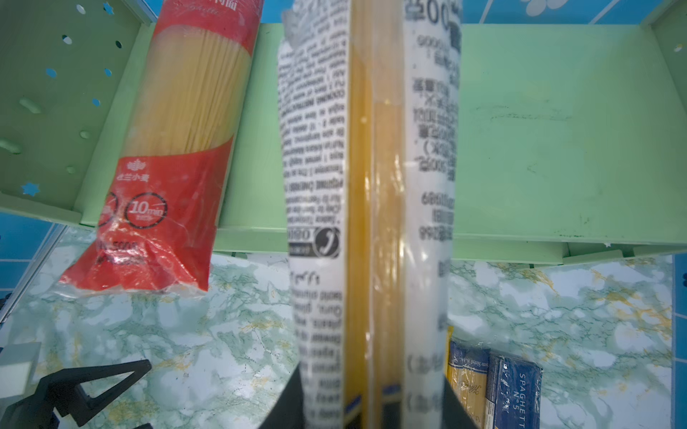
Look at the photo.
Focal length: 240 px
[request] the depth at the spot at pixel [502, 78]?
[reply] 8.4 inches.
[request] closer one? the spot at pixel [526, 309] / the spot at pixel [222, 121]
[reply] The spot at pixel [222, 121].
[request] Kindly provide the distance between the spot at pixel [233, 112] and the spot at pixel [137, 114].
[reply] 2.3 inches.
